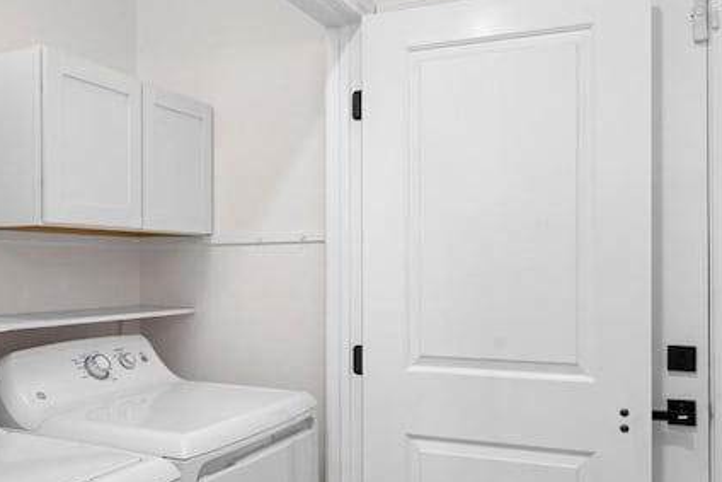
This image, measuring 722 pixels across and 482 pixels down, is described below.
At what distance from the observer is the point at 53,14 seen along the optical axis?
2.28 metres

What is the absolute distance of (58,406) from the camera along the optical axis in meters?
1.85

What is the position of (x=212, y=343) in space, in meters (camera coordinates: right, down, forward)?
(-0.54, 0.37, 2.49)

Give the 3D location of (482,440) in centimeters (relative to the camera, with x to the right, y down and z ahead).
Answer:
(34, 56, 199)

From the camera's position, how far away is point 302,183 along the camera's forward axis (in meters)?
2.38

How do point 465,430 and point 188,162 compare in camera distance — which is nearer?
point 465,430

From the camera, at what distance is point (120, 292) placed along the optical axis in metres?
2.54

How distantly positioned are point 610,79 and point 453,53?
0.42m

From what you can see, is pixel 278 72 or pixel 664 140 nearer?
pixel 664 140

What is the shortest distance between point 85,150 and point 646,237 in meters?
1.52

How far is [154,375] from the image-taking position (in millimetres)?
2258

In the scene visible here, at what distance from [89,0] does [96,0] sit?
0.04 meters

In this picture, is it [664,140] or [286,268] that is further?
[286,268]

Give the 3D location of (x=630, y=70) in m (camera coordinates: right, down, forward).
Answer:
(0.69, -0.43, 1.89)

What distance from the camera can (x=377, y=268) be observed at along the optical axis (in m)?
2.09

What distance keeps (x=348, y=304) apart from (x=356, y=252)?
0.53ft

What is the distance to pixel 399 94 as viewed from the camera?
6.81ft

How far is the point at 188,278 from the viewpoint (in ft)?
8.33

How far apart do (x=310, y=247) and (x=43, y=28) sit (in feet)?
3.74

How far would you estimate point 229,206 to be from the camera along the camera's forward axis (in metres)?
2.49

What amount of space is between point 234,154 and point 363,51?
637 mm
